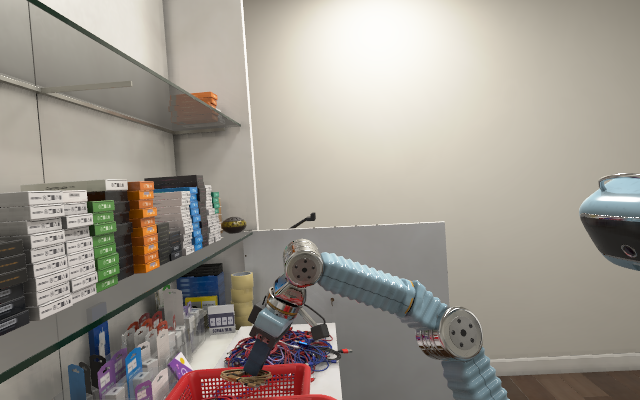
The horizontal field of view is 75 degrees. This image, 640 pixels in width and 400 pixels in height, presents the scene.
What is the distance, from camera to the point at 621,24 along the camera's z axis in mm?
2434

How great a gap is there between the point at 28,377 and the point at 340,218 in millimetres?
1873

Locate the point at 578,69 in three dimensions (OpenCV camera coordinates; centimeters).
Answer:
(151.0, -76.2, 245.4)

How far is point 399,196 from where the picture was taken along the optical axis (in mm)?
2528

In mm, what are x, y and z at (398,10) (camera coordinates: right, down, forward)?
(465, -1122, 2488)

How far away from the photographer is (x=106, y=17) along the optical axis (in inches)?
47.49

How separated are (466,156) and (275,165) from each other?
3.757 feet

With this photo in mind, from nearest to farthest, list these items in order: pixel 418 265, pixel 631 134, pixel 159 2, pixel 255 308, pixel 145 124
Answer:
pixel 255 308 < pixel 145 124 < pixel 418 265 < pixel 159 2 < pixel 631 134

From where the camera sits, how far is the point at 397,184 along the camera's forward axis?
8.286 ft

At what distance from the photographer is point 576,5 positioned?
2.441 m

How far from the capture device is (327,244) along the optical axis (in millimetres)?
1535

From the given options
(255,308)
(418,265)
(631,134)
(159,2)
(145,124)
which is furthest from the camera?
(631,134)

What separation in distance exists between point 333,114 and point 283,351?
167.6cm

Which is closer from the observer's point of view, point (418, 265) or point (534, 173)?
point (418, 265)

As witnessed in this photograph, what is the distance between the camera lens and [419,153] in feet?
8.245

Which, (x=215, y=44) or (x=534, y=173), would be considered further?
(x=534, y=173)

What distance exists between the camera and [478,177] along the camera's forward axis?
250.2cm

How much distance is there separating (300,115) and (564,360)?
2153mm

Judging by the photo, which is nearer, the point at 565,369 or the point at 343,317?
the point at 343,317

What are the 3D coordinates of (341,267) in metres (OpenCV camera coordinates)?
(0.038, 0.120, 0.747)

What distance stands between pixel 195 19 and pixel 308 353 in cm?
129.2

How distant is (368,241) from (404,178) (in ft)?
3.626

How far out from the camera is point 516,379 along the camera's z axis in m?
2.472
